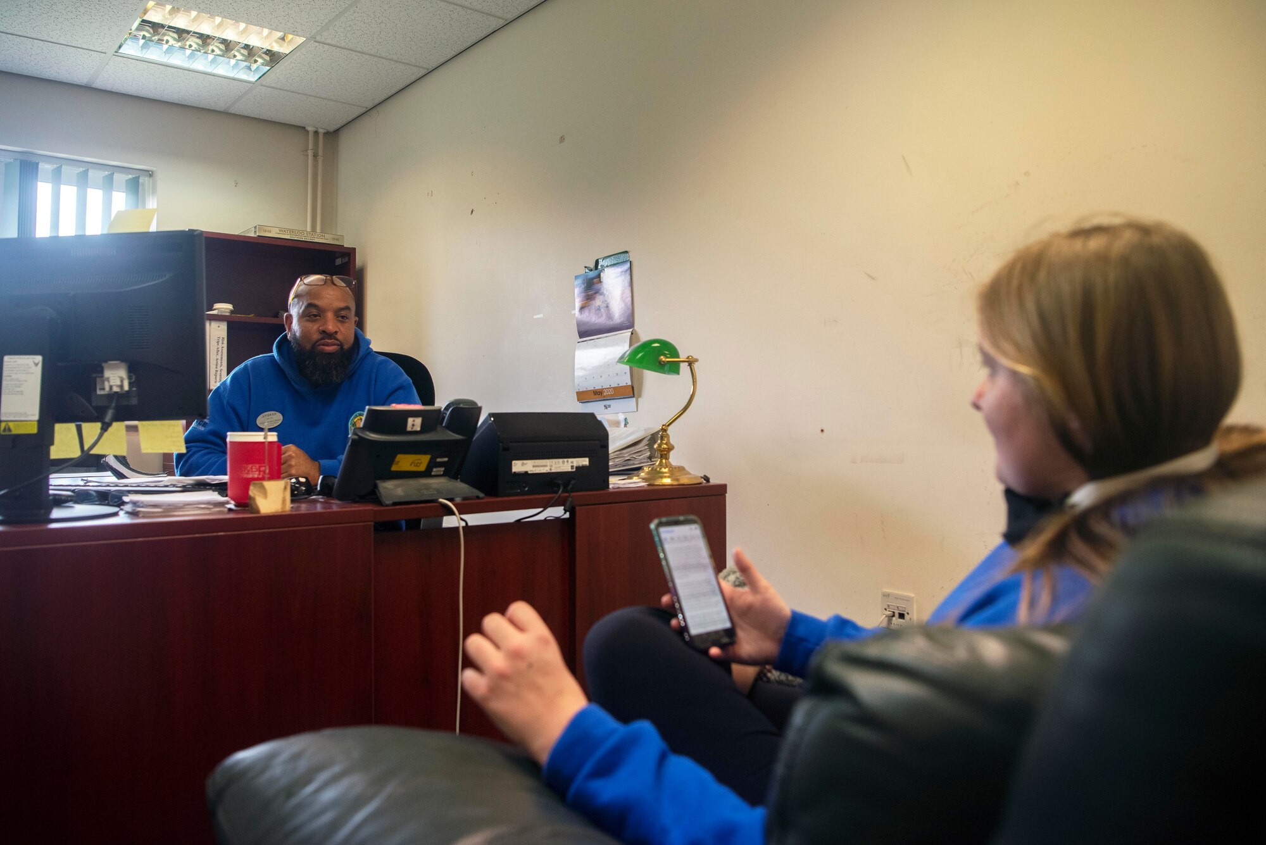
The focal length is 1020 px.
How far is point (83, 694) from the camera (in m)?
1.447
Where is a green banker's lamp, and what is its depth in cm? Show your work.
Location: (663, 445)
Edges: (657, 338), (671, 483)
Span in the image = √((671 - 657)² + (483 - 338)²) = 146 px
Physical span ≈ 33.7 cm
Depth = focal length · physical span / span in the image = 1020 · 33.7 / 146 = 235.4 cm
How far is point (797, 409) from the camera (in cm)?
235.2
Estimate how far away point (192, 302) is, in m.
1.708
